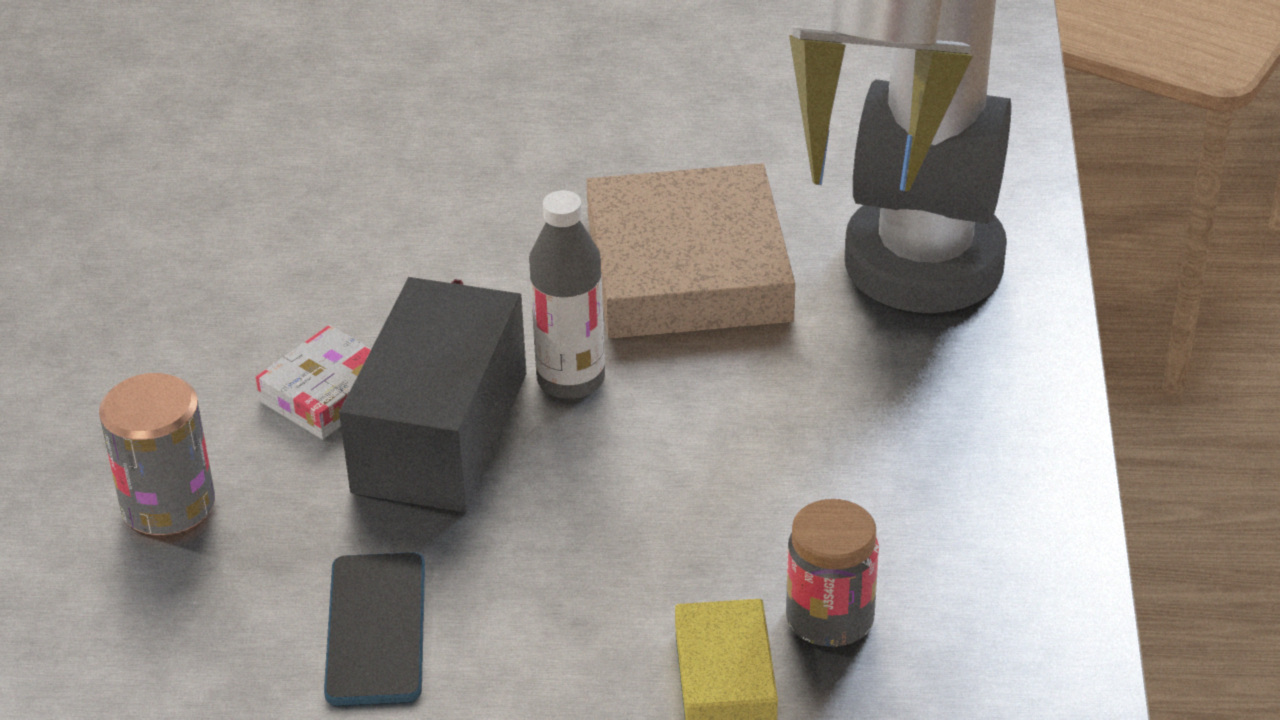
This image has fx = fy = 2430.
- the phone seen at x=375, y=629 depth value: 5.9 ft.
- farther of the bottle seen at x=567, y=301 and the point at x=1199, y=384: The point at x=1199, y=384.
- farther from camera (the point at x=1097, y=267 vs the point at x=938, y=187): The point at x=1097, y=267.
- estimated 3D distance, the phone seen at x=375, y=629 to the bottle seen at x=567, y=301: 1.0 ft.
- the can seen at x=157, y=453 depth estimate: 6.0 ft.
